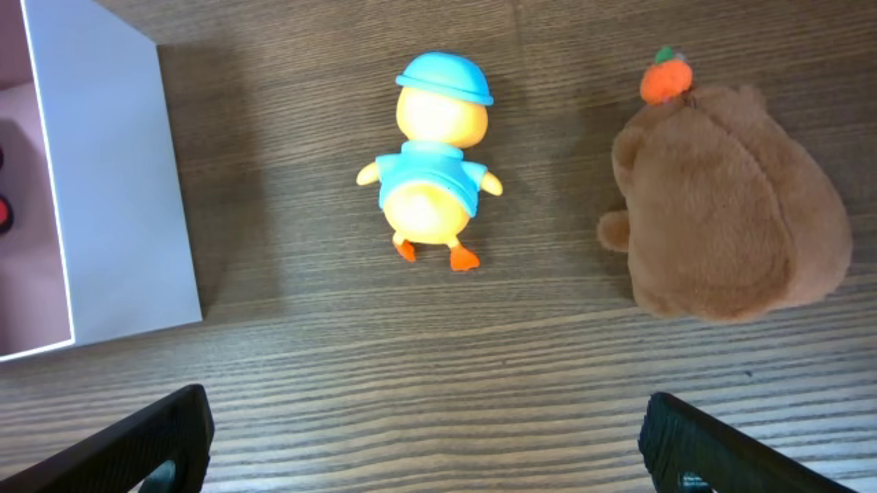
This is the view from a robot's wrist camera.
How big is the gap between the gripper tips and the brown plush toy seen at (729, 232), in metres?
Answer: 0.148 m
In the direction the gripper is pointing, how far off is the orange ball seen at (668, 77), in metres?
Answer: 0.157 m
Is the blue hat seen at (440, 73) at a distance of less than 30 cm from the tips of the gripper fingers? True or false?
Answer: true
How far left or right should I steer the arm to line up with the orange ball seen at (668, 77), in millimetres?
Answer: 112 mm to the right
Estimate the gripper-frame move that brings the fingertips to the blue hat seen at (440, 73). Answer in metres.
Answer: 0.002 m to the right; 0.057 m up; 0.174 m forward
